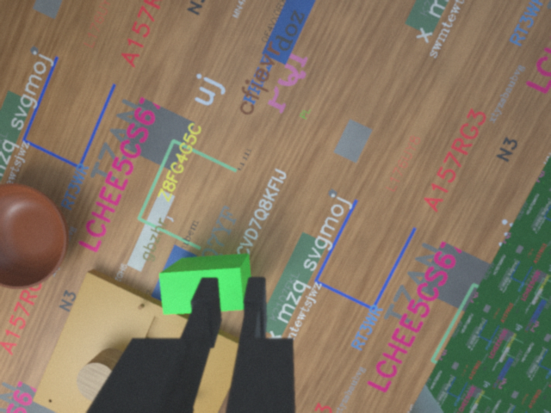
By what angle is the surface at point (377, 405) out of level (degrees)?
0
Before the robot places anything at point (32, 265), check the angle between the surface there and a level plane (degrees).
32
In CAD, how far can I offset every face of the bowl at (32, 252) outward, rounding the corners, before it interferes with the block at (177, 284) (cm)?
12
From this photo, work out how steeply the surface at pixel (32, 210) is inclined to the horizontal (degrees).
3
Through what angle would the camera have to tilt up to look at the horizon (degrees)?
85
